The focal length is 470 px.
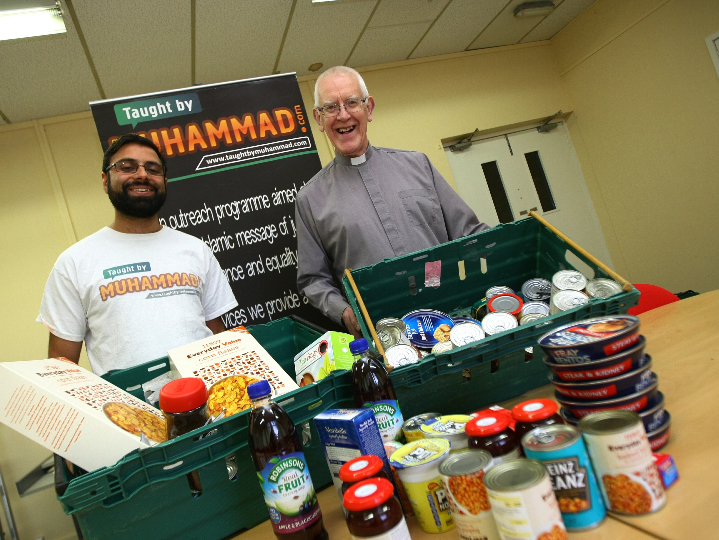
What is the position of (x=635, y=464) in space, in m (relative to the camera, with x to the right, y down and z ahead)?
(0.38, 0.26, 0.66)

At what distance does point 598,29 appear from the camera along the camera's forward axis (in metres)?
4.67

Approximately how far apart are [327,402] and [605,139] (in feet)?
16.5

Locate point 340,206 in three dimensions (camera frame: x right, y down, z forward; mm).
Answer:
(-85, -276, 2057)

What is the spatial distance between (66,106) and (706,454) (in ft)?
13.9

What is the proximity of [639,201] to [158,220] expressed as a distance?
4615mm

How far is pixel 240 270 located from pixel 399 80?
292 centimetres

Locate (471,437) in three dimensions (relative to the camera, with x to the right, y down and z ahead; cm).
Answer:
(19, 28, 80)

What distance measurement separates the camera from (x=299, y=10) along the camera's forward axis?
10.8ft

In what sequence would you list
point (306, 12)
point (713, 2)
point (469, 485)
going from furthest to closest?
point (713, 2) > point (306, 12) > point (469, 485)

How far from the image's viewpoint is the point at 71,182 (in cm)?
367

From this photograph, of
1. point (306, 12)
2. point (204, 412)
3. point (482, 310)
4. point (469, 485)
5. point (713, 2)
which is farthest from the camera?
point (713, 2)

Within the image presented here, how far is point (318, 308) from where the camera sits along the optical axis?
1.89 metres

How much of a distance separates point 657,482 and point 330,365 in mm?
712

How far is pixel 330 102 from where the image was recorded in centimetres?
201

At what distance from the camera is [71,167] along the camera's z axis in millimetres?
3677

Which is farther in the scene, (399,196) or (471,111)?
(471,111)

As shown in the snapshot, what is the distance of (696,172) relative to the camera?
14.3ft

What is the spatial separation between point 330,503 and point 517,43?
530 cm

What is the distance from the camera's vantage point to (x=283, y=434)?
0.82 m

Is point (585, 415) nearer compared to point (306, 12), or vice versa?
point (585, 415)

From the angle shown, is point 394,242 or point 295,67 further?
point 295,67

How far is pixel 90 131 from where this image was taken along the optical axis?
3734 mm
